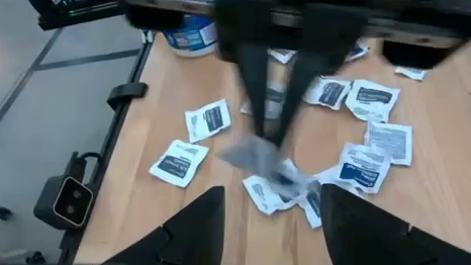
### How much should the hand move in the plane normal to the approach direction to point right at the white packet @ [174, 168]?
8.4 cm to the left, then 10.3 cm down

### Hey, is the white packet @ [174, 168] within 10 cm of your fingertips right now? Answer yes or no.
No

